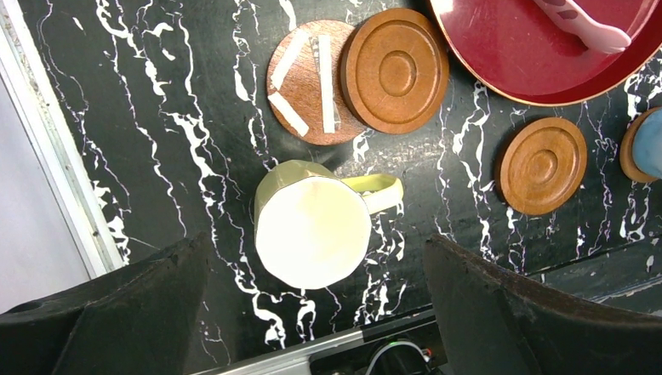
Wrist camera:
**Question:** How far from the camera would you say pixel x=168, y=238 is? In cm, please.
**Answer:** Somewhere near 35 cm.

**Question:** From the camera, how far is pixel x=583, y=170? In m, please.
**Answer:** Pixel x=583, y=170 sits about 0.42 m away.

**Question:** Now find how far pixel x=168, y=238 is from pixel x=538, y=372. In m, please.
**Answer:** 0.34 m or so.

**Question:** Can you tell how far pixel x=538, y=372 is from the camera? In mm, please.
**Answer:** The camera is 71 mm from pixel x=538, y=372.

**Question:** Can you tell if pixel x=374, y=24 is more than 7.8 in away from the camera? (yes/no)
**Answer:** Yes.

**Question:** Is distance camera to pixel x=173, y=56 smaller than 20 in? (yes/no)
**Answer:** Yes.

